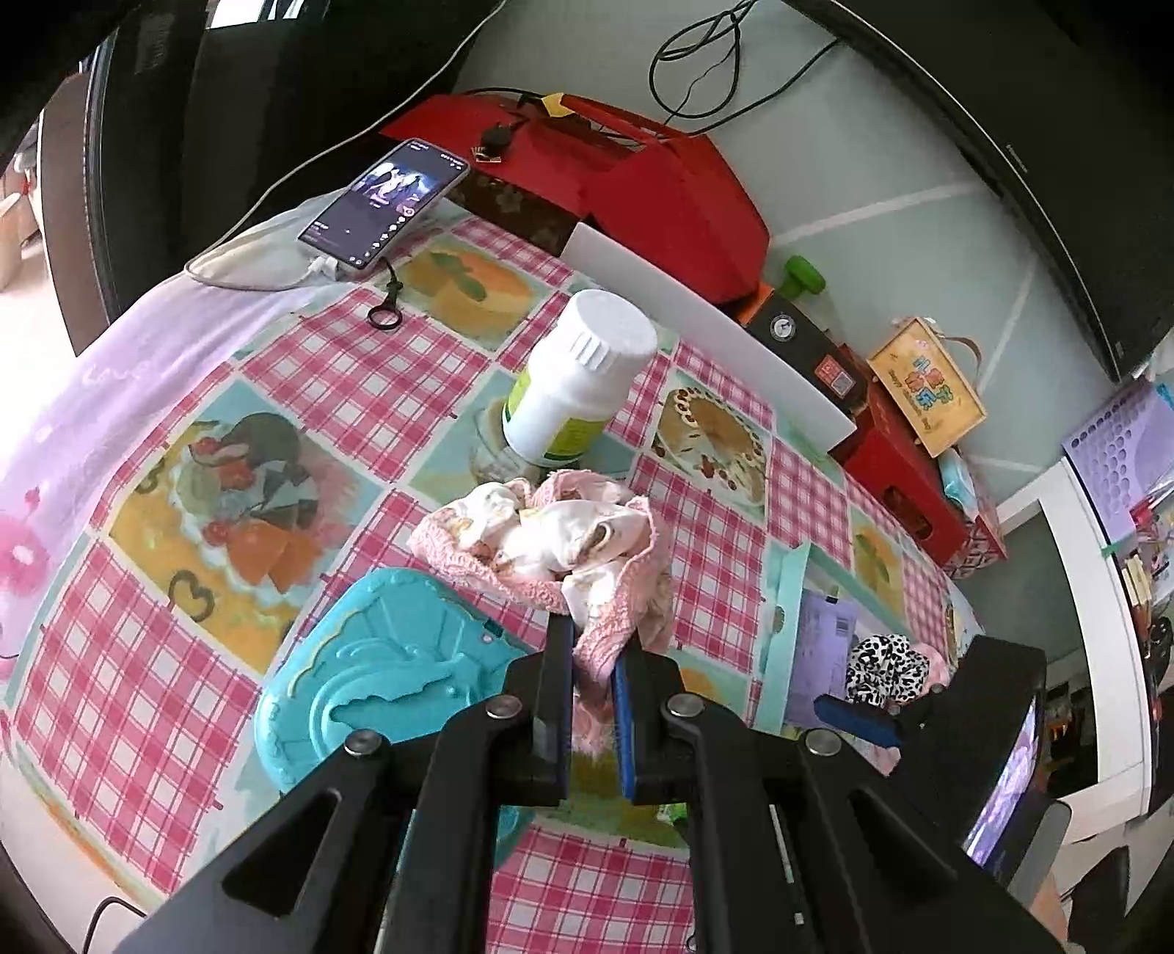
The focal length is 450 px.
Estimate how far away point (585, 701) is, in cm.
10.1
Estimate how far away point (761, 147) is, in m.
0.49
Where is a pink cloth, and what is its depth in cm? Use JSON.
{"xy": [613, 630], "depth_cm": 10.0}
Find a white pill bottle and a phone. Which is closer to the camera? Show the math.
White pill bottle: pixel (577, 379), depth: about 21.3 cm
Phone: pixel (381, 203), depth: about 28.0 cm
Comparison: 21.3 < 28.0
Answer: white pill bottle
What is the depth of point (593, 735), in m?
0.11
